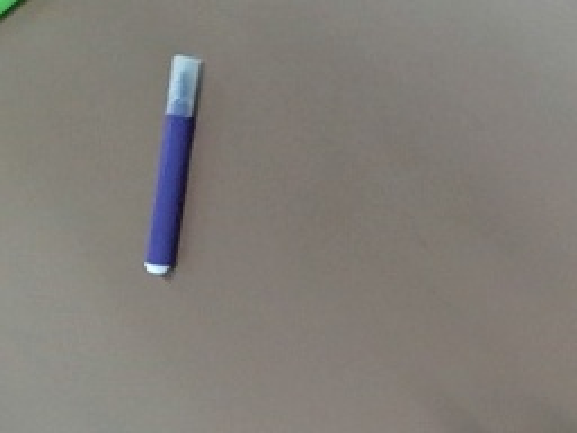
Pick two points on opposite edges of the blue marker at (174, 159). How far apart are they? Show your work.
Actual size ≈ 13.1 cm
Opposite edges: (159, 274), (188, 58)
Apparent size = sqrt((188 - 159)^2 + (274 - 58)^2) = 218 px
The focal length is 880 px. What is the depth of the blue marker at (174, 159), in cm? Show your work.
Depth = focal length * actual size / apparent size = 880 * 13.1 / 218 = 52.9 cm
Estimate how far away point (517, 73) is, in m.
0.414
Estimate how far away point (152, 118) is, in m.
0.545
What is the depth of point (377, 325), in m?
0.460
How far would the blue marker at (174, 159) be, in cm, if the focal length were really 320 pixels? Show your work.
Depth = focal length * actual size / apparent size = 320 * 13.1 / 218 = 19.2 cm
